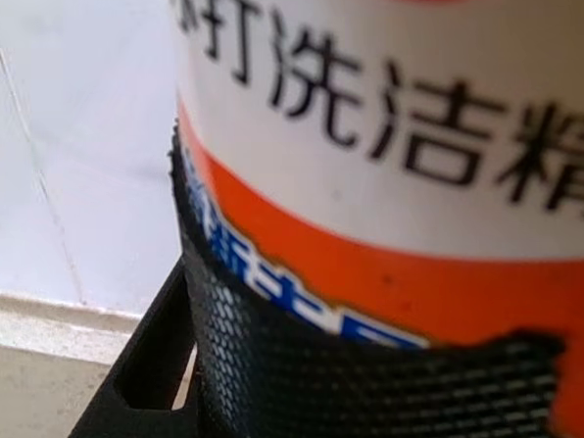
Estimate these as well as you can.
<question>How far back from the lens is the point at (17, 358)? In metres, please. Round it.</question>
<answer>About 0.44m.</answer>
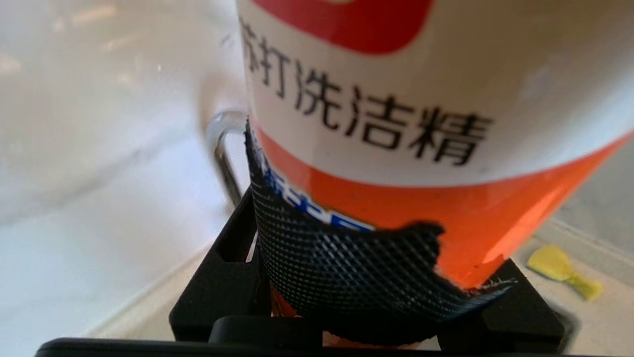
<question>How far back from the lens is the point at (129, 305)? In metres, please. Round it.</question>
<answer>About 0.51m.</answer>
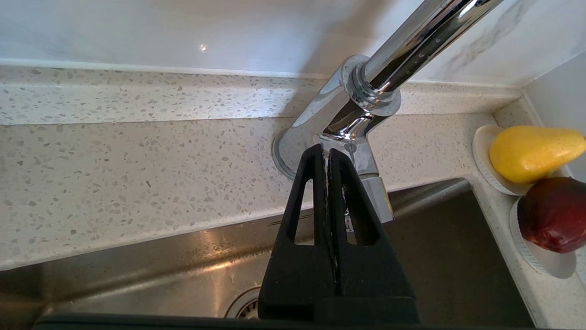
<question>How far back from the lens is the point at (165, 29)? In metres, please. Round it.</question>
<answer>About 0.18m.</answer>
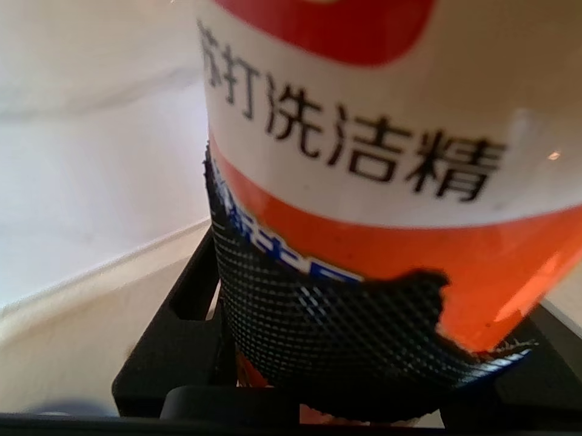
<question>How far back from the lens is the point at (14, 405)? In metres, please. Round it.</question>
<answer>About 0.44m.</answer>
